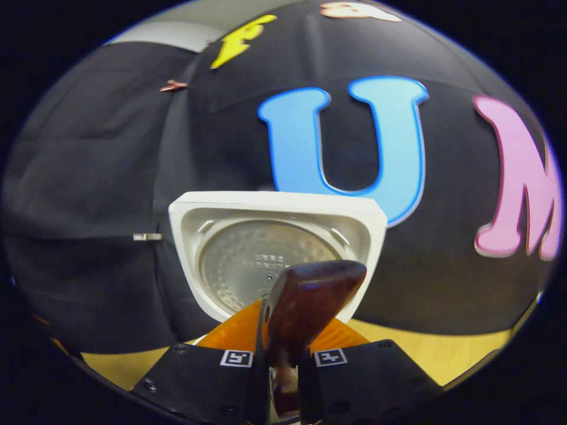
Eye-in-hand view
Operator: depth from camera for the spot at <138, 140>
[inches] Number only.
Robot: 20.0
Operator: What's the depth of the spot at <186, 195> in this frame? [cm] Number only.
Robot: 19.0
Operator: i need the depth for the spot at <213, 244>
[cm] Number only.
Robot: 19.9
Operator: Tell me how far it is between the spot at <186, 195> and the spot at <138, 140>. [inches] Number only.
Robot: 23.8
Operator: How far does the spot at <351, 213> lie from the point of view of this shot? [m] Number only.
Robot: 0.162
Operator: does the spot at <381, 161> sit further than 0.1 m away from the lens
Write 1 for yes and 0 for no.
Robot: 1
